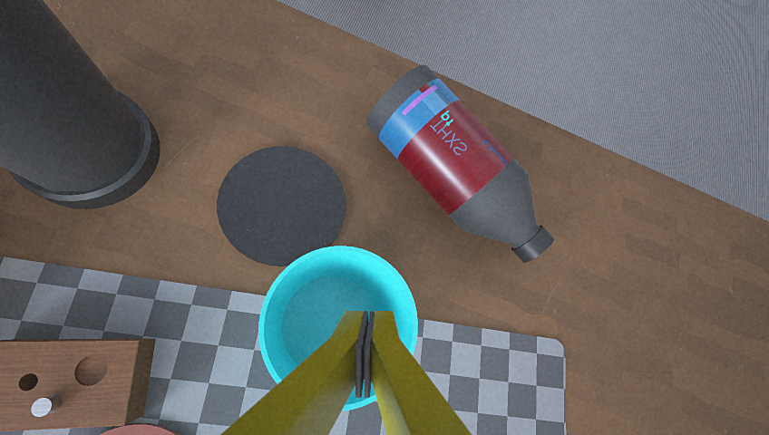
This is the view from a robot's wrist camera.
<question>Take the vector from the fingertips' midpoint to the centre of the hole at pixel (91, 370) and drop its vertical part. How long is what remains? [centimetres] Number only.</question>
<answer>15</answer>
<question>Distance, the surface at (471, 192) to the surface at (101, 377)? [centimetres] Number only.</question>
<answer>26</answer>
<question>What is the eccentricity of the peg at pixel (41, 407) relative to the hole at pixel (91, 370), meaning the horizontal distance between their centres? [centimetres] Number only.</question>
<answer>2</answer>
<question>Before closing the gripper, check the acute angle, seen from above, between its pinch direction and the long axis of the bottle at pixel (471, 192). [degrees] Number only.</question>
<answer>47</answer>
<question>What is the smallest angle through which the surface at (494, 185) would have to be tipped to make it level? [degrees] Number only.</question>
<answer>19</answer>
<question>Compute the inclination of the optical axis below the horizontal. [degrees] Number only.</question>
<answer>70</answer>
